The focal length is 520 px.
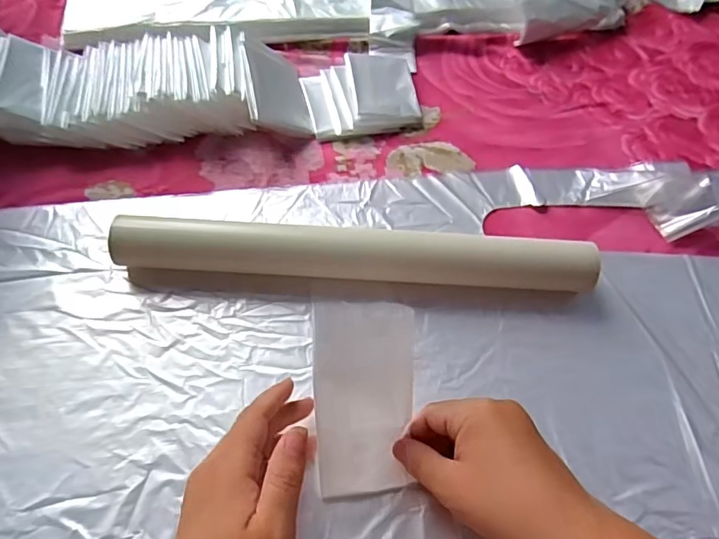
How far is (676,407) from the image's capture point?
0.36 metres

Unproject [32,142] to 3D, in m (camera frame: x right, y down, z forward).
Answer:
(-0.287, -0.112, 0.452)

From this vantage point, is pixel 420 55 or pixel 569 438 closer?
pixel 569 438

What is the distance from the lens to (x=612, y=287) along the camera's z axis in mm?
408

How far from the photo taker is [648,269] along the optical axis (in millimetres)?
418

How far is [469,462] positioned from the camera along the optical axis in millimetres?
288

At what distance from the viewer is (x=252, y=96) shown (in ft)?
1.47

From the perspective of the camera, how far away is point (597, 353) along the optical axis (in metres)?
0.38

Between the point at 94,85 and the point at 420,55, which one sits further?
the point at 420,55

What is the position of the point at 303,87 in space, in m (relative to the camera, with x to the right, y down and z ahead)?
(-0.055, -0.179, 0.507)

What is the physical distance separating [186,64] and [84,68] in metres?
0.09

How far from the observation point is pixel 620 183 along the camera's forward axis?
17.61 inches

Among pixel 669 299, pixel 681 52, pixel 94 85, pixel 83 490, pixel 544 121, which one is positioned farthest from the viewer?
pixel 681 52

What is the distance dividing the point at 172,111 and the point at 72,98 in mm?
85

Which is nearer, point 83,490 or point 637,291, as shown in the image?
point 83,490

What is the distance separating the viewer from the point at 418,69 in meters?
0.54

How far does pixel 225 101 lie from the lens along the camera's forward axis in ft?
1.48

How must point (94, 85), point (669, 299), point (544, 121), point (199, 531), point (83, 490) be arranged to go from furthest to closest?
point (544, 121)
point (94, 85)
point (669, 299)
point (83, 490)
point (199, 531)

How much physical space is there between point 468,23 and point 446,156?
0.19 metres

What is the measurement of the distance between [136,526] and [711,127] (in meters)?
0.59

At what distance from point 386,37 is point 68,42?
315mm

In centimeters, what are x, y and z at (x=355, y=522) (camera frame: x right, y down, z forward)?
(-0.2, 15.8, 32.2)

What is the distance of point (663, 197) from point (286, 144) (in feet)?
1.10
